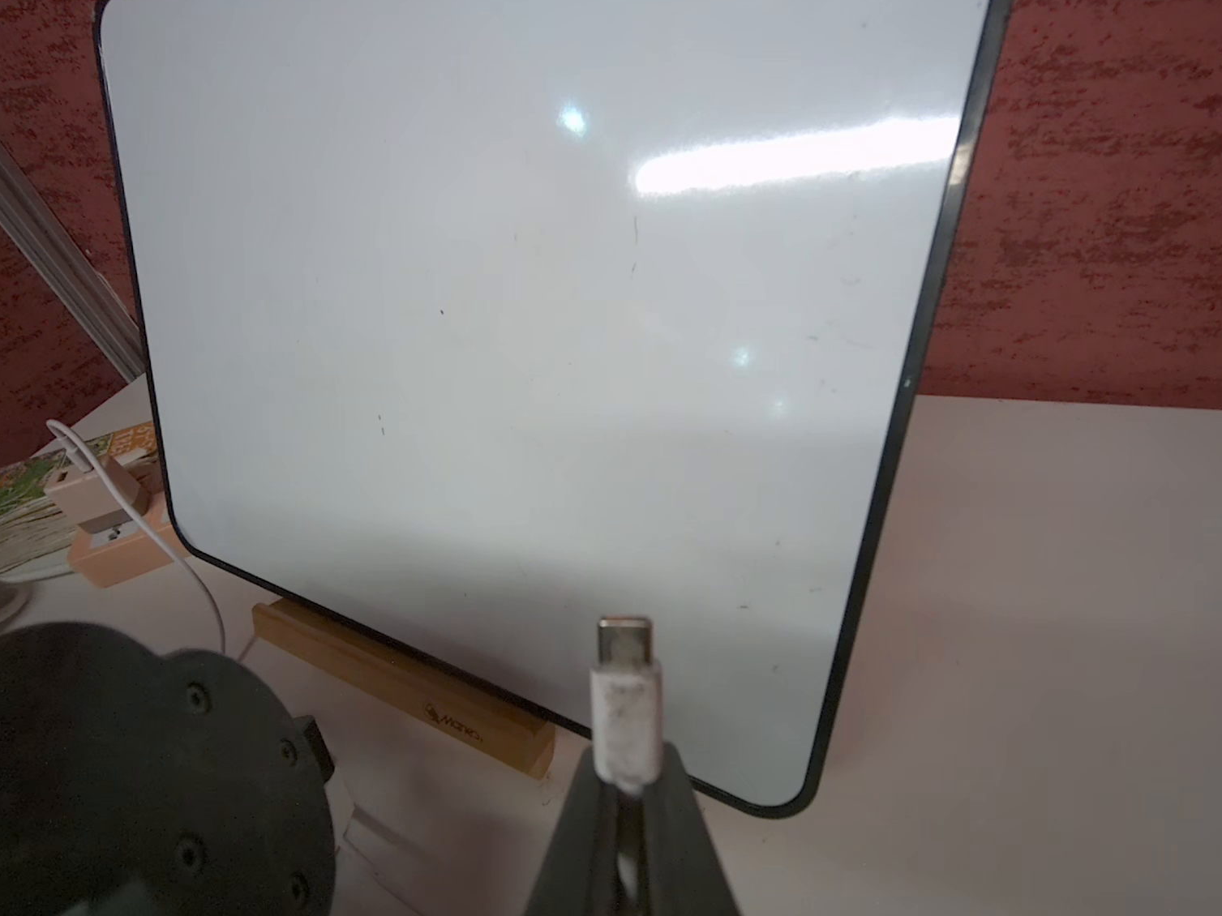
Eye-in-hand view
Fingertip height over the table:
20.8 cm
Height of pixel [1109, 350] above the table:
3.4 cm
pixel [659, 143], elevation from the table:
25.9 cm
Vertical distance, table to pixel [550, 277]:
22.0 cm
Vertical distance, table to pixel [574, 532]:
13.5 cm
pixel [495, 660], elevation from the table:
6.8 cm
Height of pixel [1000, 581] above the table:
0.0 cm
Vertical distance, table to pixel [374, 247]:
22.5 cm
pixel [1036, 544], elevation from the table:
0.0 cm
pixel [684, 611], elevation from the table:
11.8 cm
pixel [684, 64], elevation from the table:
27.7 cm
